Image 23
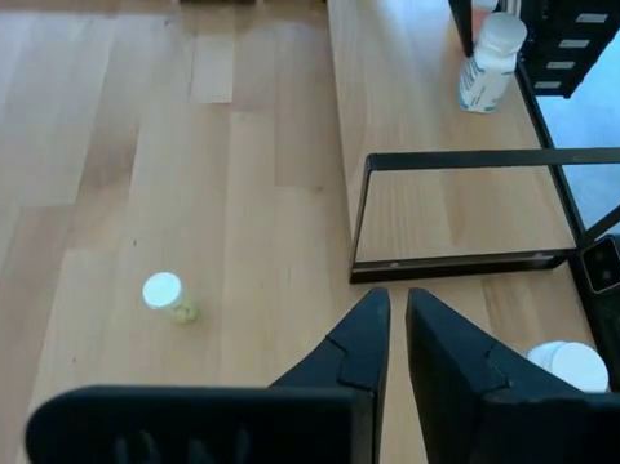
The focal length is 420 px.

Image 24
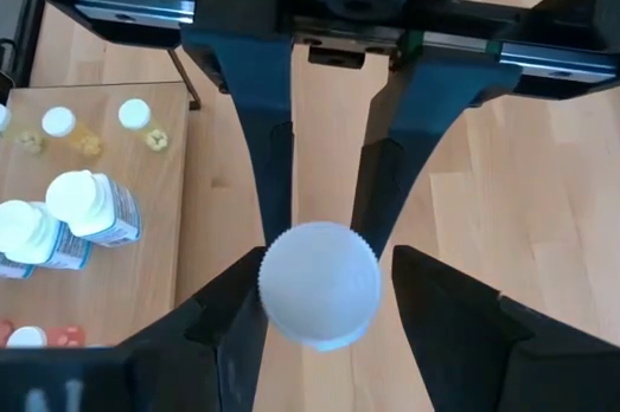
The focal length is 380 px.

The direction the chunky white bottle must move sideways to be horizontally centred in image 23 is left.
